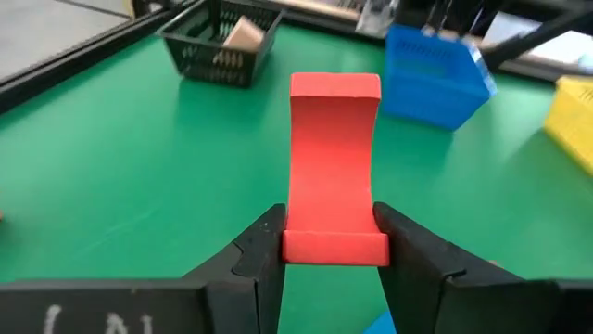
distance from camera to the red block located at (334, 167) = 11 cm
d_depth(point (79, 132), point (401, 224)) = 18 cm
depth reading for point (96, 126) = 28 cm
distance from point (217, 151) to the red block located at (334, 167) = 19 cm
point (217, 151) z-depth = 27 cm
